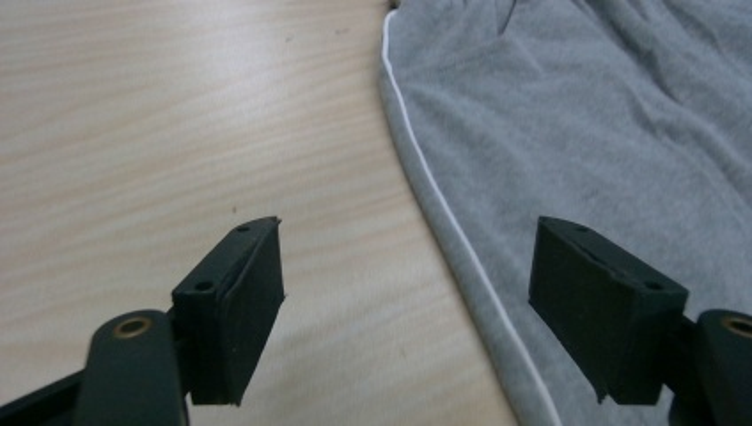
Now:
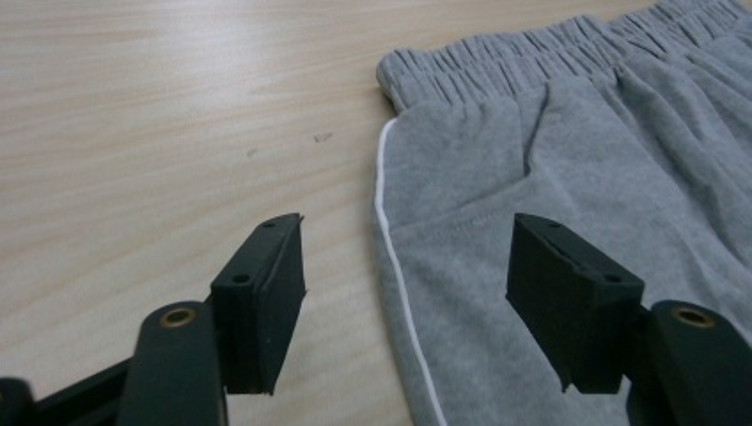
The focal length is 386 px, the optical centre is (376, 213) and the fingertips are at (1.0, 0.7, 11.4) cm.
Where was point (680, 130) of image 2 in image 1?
[628, 12]
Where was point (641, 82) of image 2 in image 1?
out of view
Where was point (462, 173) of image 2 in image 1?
[448, 39]
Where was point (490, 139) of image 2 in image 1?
[470, 17]
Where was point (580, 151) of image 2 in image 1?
[546, 32]
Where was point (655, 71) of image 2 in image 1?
out of view
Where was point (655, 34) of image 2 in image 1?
out of view
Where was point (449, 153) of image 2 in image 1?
[438, 29]
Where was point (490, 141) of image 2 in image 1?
[470, 19]
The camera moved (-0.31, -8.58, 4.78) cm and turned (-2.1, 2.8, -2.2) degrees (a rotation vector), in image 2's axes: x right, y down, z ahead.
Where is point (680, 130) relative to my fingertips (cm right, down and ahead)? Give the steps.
Same point in image 1: (628, 12)
Lens distortion: small
Corrected for the turn = (628, 12) rotated by (2.1, -2.8, 2.2) degrees = (614, 10)
Parallax in y = 10 - 130 = -120 px
Pixels from centre = 10 - 213 = -203 px
Depth = (focal length * move down - pixels from centre * move ahead) / parallax = (386 * (-8.58) - (-203) * 4.78) / (-120) = (-3311.88 - (-970.34)) / (-120) = -2341.54 / (-120) = 19.5 cm
Right of the camera = (x - centre x) * depth / focal length = (680 - 376) * 19.5 / 386 = 15.4 cm
Down from the camera = (y - centre y) * depth / focal length = (130 - 213) * 19.5 / 386 = -4.2 cm
Offset = (right, down, depth) - fingertips = (15.4, -4.2, 19.5) - (1.0, 0.7, 11.4) = (14.4, -4.9, 8.1) cm
Between the fingers? no
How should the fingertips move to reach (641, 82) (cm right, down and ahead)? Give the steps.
Same point in image 1: out of view, so can't triangulate
Depth: about 20.6 cm
Right of the camera: about 14.3 cm
Down from the camera: about -7.1 cm
Offset = (right, down, depth) - fingertips = (14.3, -7.1, 20.6) - (1.0, 0.7, 11.4) = (13.3, -7.8, 9.2) cm
Between the fingers? no
